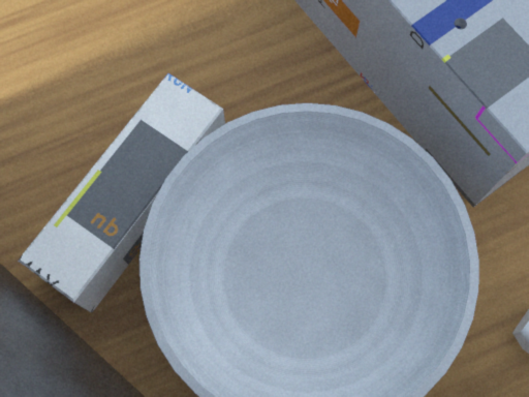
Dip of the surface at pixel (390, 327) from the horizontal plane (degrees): 31
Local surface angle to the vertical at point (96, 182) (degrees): 90
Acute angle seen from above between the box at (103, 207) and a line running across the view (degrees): 55
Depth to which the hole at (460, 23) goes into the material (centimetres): 0.5
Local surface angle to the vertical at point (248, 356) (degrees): 58
